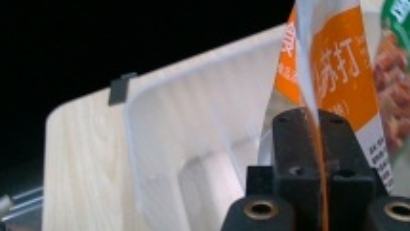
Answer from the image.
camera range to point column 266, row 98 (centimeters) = 38
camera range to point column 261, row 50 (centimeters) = 35
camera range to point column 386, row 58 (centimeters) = 31
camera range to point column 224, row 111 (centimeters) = 38
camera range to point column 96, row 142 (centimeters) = 46
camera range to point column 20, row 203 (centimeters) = 131
